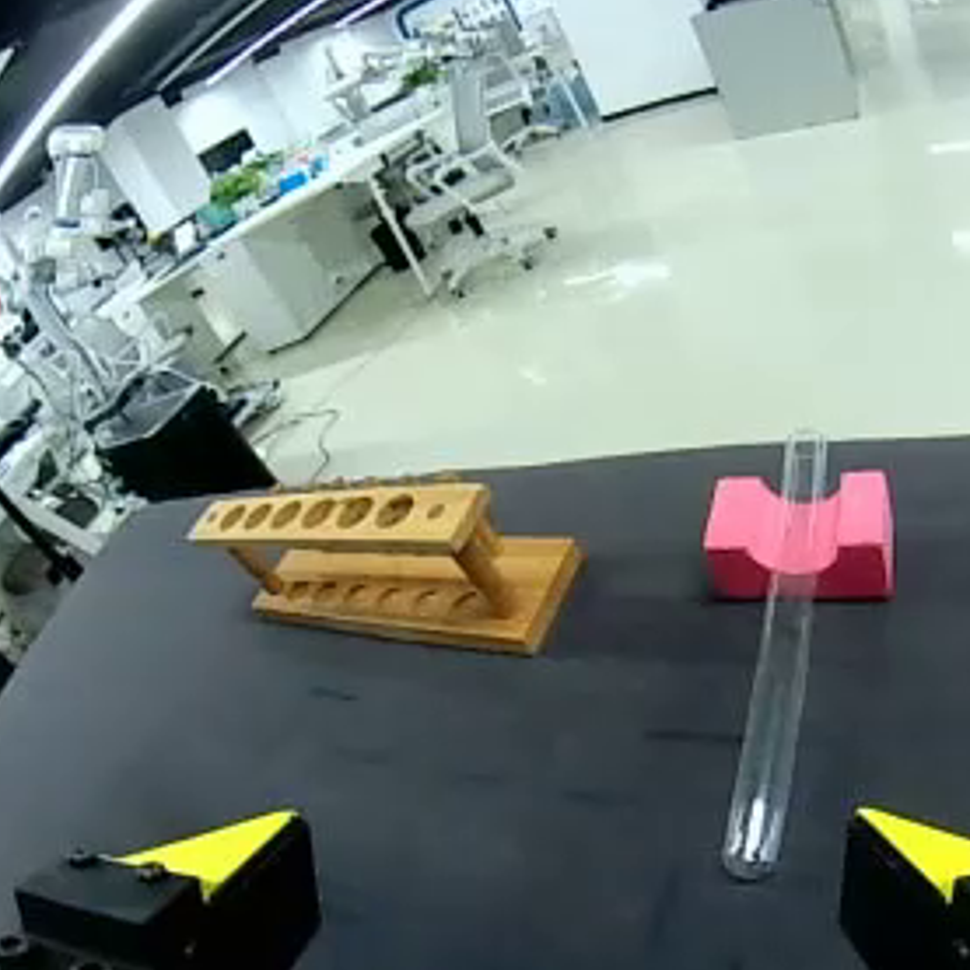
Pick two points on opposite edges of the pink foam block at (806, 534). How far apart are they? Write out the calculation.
Physical size ≈ 8.1 cm
Edges: (705, 534), (891, 534)
Size in the image = 891 − 705 = 186 px
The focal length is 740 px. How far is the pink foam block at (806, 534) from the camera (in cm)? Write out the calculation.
Depth = focal length × physical size ÷ size in the image = 740 × 8.1 ÷ 186 = 32.2 cm
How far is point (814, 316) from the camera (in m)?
1.98
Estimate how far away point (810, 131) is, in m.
3.15
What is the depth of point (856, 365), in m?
1.76
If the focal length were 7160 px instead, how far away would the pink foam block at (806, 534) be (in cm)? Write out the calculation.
Depth = focal length × physical size ÷ size in the image = 7160 × 8.1 ÷ 186 = 311.8 cm
